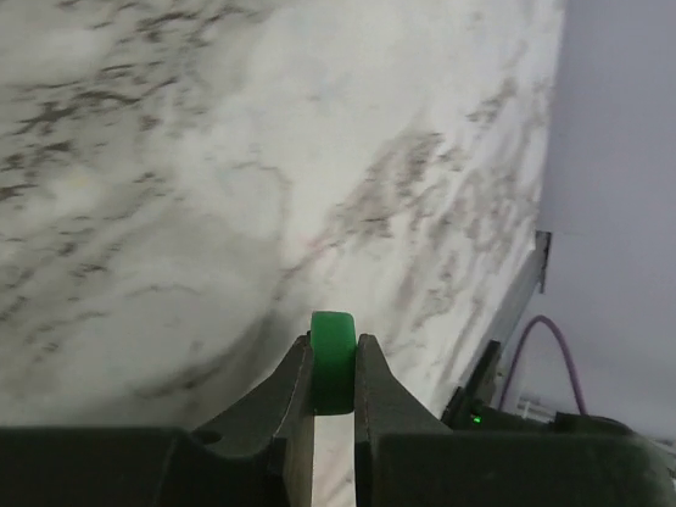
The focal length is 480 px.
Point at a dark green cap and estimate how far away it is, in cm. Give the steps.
Location: (333, 374)
Edge pixels: (333, 312), (333, 414)
Apparent size = 414 - 312 = 102 px
True size ~ 2.9 cm
Distance = focal length * true size / apparent size = 480 * 2.9 / 102 = 13.6 cm
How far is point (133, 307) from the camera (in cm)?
10.3
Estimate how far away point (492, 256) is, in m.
0.393
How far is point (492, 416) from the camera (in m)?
0.397
